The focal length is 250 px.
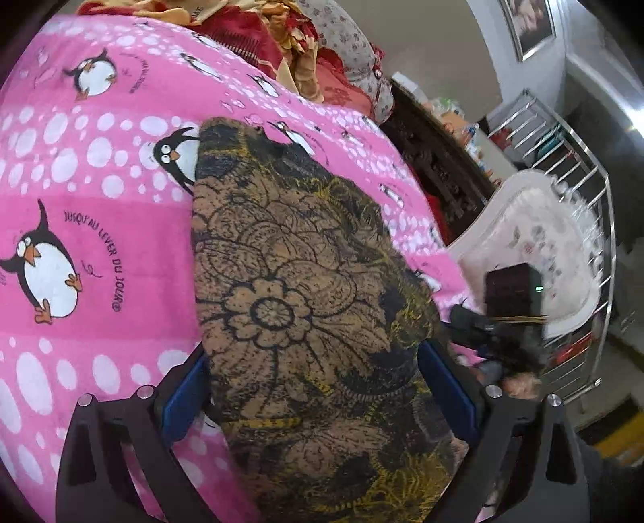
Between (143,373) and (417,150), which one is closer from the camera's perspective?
(143,373)

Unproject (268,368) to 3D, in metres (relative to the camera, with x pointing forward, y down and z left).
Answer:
(0.085, 0.037, 0.020)

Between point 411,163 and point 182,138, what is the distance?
1175 mm

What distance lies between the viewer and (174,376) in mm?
72

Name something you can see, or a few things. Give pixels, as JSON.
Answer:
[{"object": "metal rail", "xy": [564, 160]}, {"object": "white cushioned chair", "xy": [535, 245]}, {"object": "pink penguin blanket", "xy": [100, 225]}]

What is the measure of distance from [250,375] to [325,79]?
882 mm

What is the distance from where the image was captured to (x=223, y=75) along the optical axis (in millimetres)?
186

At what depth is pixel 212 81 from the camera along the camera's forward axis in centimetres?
15.0

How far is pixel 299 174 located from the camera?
0.528 ft

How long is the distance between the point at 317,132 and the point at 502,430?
298 mm

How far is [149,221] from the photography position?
0.316ft

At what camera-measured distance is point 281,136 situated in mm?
184

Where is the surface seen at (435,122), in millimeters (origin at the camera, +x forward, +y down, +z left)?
(974, -723, -558)

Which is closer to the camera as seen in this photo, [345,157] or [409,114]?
[345,157]

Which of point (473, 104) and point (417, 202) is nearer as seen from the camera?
point (417, 202)

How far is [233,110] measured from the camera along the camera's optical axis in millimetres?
153

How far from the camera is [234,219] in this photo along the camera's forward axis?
4.26 inches

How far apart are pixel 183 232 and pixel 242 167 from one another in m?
0.048
